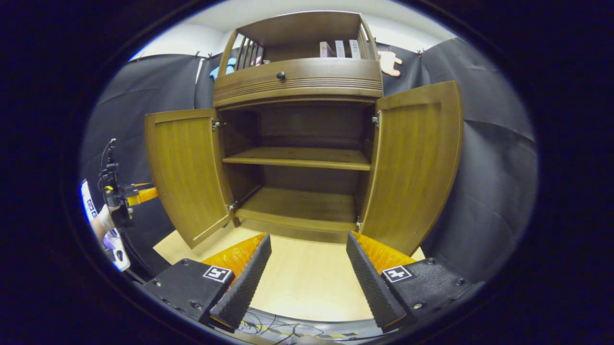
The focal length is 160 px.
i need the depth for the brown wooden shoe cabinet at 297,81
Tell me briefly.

34 centimeters from the camera.

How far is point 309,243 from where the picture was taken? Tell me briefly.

56 centimeters or so.

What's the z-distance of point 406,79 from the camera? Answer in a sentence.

I'd estimate 70 centimeters.

